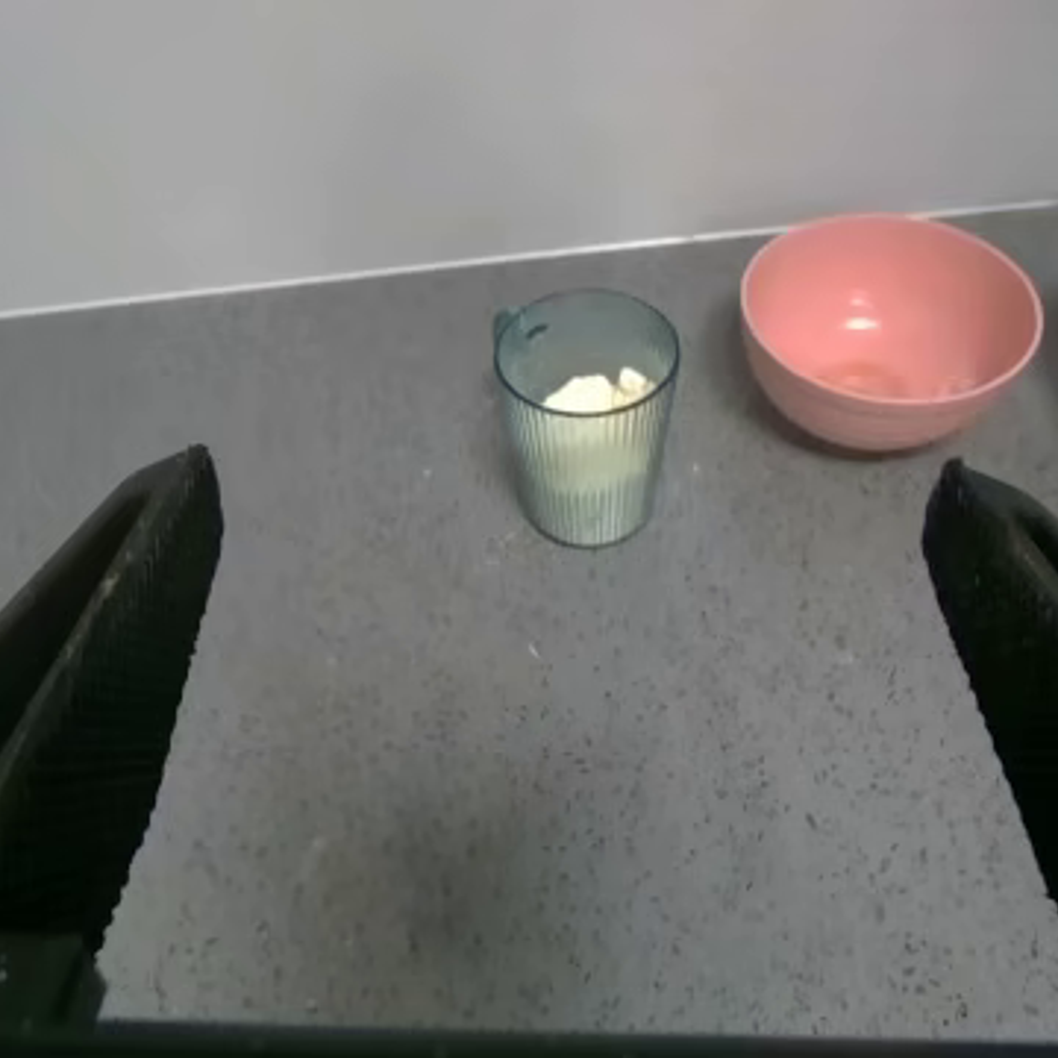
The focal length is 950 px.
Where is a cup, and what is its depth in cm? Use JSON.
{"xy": [589, 418], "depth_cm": 40.7}
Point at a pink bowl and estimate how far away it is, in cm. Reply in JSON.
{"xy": [891, 327], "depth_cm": 53.7}
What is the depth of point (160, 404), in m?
0.597
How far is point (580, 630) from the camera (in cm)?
46.7
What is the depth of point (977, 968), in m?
0.359
